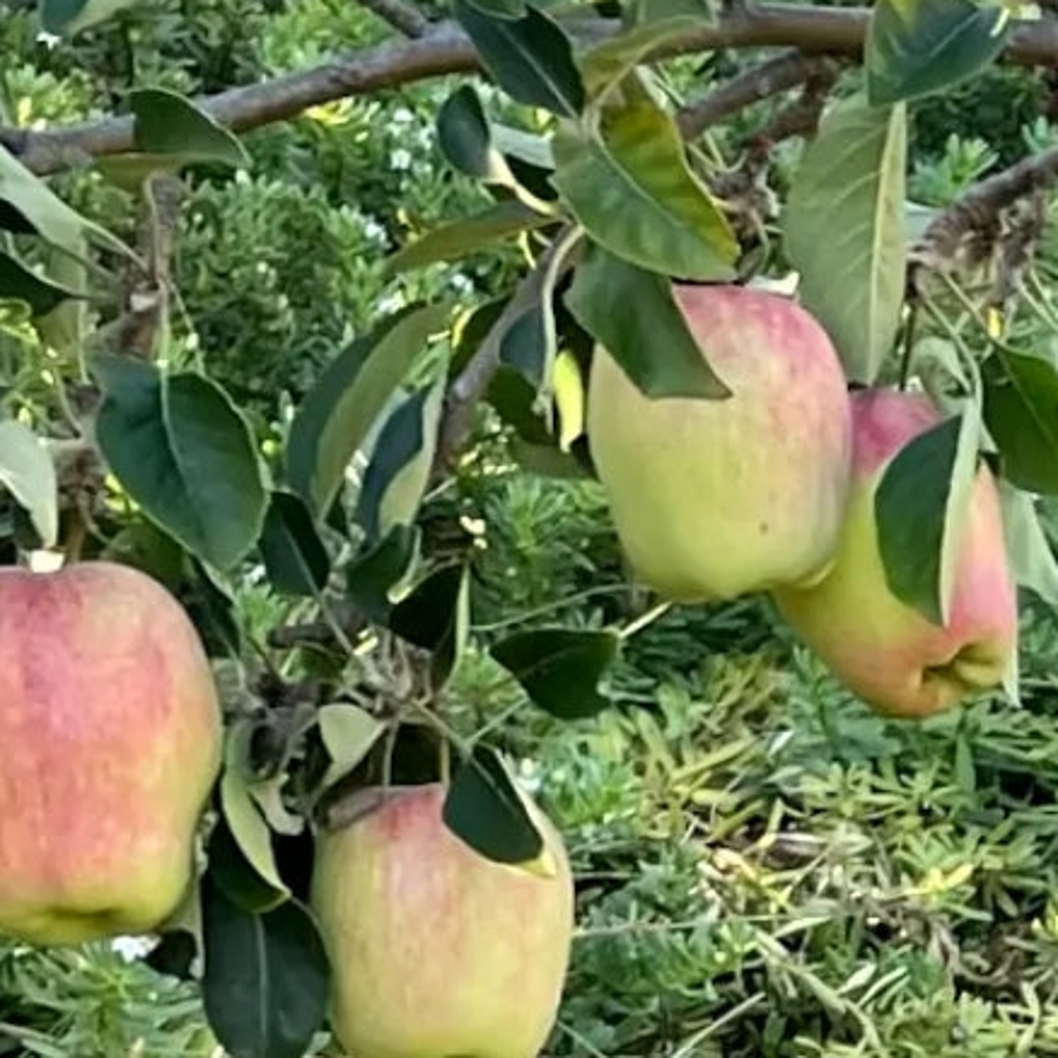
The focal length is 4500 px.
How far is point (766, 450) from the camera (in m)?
0.997
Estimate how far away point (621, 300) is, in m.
0.979
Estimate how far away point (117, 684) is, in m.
0.978
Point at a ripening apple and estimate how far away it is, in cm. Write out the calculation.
Pixel: (64, 745)
Endpoints: (30, 571), (102, 938)
Size in pixels = √((102 - 30)² + (938 - 571)²) = 374 px
Actual size ≈ 8.2 cm
Depth = focal length · actual size / size in pixels = 4500 · 8.2 / 374 = 98.7 cm
